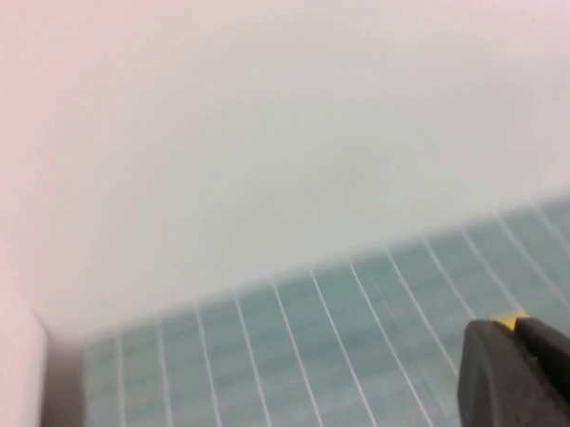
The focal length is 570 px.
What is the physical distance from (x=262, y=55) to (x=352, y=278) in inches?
11.87

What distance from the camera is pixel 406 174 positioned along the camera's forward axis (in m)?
0.69

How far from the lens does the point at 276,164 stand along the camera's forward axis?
0.64 m

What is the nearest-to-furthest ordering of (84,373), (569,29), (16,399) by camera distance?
(16,399), (569,29), (84,373)

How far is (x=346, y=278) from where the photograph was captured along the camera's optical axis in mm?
716

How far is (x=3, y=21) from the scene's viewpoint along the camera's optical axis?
48.7 cm

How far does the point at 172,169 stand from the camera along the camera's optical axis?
608 mm

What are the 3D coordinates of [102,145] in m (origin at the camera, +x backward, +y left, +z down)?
(-0.574, 0.181, -0.067)

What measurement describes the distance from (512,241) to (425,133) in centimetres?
18.7

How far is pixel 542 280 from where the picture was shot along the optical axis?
66.5 cm

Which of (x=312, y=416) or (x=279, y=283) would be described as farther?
(x=279, y=283)

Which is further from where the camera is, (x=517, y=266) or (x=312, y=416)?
(x=517, y=266)

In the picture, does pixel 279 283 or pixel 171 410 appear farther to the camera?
pixel 279 283

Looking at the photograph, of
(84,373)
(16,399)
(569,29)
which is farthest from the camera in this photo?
(84,373)

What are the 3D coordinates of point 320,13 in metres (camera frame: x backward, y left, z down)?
(-0.547, -0.034, -0.190)

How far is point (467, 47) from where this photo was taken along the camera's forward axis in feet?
1.99

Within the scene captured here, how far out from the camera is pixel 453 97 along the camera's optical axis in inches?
25.15

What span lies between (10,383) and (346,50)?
483 mm

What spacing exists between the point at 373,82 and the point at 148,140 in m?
0.24

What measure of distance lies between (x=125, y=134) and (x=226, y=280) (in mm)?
231

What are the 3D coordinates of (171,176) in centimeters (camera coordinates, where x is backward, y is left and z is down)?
(-61.3, 12.1, -3.9)

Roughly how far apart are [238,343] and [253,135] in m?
0.24

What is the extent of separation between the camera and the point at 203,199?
0.64 meters
